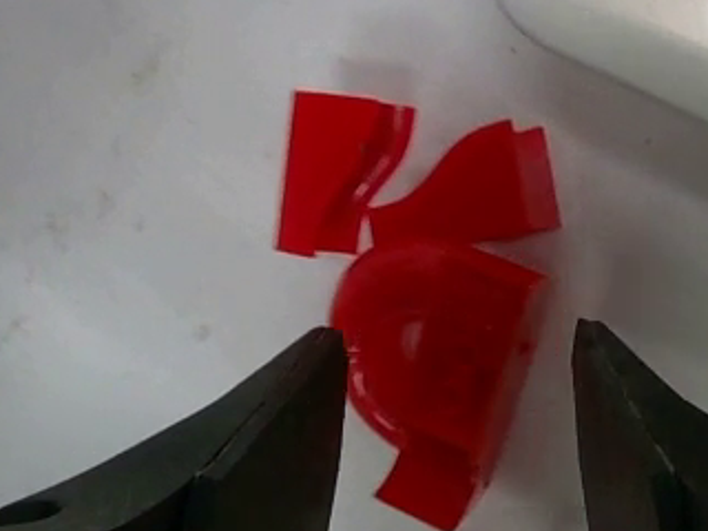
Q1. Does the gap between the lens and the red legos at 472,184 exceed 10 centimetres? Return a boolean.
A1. True

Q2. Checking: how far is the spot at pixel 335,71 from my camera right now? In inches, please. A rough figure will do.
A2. 7

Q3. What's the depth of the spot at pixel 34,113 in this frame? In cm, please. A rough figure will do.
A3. 24

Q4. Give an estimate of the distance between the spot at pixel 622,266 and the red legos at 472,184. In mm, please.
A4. 30

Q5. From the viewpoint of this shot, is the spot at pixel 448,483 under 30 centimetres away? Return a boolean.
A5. True

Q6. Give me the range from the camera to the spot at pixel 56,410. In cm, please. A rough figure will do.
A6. 24

